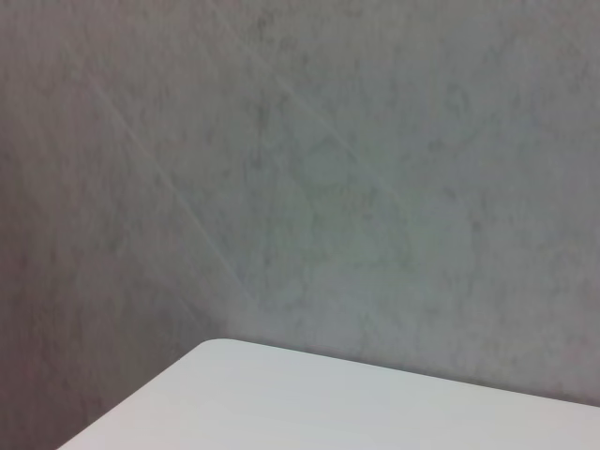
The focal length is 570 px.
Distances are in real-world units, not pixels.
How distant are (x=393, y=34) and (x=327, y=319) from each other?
28.3 cm

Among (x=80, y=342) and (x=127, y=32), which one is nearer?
(x=127, y=32)

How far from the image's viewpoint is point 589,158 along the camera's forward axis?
490 millimetres

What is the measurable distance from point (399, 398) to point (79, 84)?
474 mm

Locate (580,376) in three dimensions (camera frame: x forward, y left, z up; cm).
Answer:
(51.8, -25.7, -13.4)

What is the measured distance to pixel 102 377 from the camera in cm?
69.2

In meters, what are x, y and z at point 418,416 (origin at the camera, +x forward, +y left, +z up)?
(0.476, -0.103, -0.157)

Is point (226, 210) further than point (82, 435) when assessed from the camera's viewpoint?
Yes

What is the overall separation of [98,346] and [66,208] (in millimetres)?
168

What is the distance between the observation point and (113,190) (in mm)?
646

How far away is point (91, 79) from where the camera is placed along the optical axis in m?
0.636

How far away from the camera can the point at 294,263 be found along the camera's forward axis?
1.928 feet

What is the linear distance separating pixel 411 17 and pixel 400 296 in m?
0.260

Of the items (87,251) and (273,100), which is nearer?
(273,100)

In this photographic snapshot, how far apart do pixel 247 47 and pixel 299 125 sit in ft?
0.311

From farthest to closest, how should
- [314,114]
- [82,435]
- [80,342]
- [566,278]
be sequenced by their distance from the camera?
[80,342]
[314,114]
[566,278]
[82,435]

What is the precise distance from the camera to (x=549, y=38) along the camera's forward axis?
487 mm

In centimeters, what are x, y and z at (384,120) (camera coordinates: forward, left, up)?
(53.9, -8.6, 10.1)

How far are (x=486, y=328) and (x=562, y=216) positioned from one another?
0.402 feet

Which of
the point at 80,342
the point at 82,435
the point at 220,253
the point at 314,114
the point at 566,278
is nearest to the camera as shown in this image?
the point at 82,435

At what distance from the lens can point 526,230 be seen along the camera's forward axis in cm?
51.3

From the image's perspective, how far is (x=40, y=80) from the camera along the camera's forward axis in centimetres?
65.6

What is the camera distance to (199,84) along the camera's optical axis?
595mm
